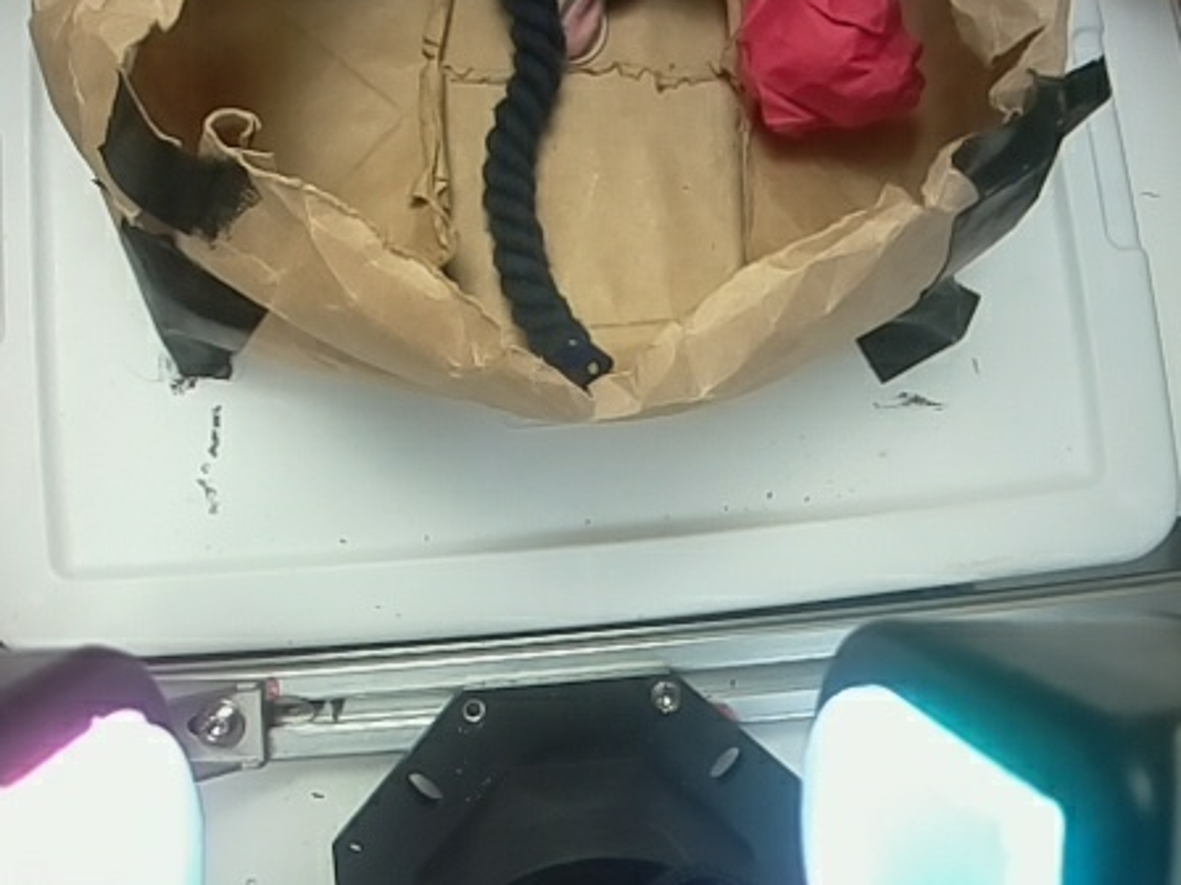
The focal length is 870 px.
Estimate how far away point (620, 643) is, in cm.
27.8
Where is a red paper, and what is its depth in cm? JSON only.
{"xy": [831, 53], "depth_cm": 25.2}
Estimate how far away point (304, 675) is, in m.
0.280
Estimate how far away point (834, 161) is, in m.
0.285
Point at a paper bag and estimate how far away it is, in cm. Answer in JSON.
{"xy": [344, 154], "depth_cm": 29.6}
